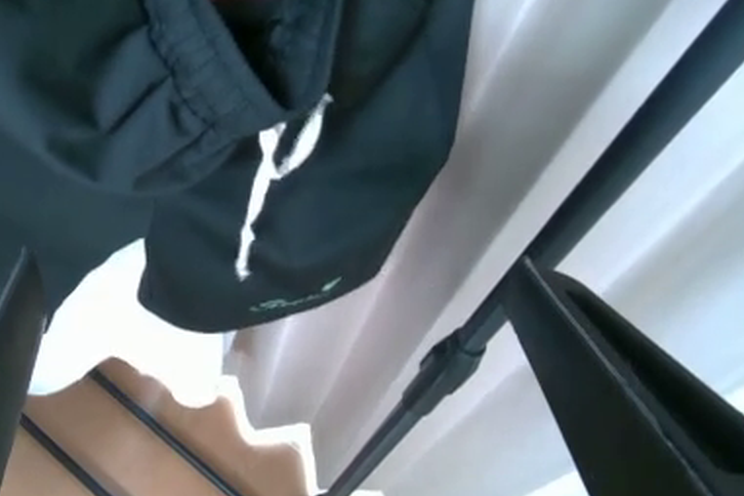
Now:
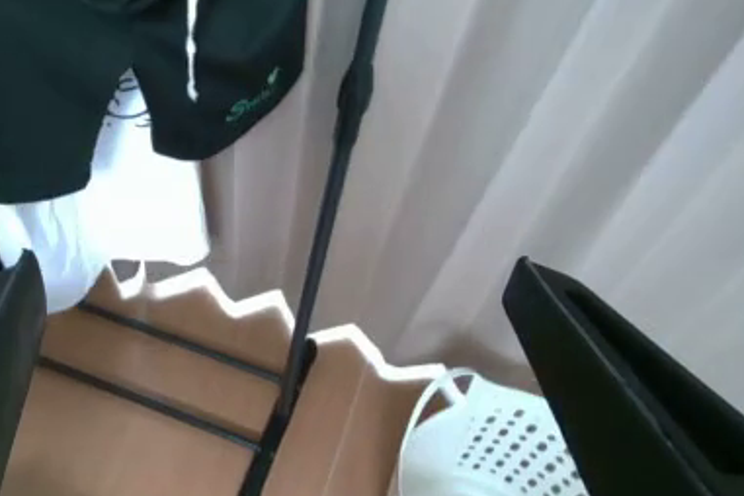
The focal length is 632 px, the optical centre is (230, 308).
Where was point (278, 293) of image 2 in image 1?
[305, 429]
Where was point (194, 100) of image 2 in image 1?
[240, 277]
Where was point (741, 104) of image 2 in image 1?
out of view
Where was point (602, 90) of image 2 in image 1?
out of view
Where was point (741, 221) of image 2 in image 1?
out of view
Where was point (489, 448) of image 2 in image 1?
out of view
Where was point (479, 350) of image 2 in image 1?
out of view
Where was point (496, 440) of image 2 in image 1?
out of view
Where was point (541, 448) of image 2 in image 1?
out of view
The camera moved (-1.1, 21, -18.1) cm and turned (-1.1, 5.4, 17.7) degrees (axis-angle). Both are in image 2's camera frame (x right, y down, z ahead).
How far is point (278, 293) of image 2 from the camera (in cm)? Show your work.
In image 1: (305, 429)
Lens distortion: small
Corrected for the turn = (305, 429) rotated by (1.1, -5.4, -17.7) degrees = (277, 397)
Parallax in y = 397 - 293 = 104 px
Pixels from centre = 397 - 308 = 89 px
Depth = (focal length × move down - pixels from centre × move ahead) / parallax = (632 × 21 - 89 × (-18.1)) / 104 = (13272 - (-1610.9)) / 104 = 14882.9 / 104 = 143.1 cm
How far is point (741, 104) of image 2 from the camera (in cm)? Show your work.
In image 1: out of view, so can't triangulate
Depth by eye ≈ 69.4 cm
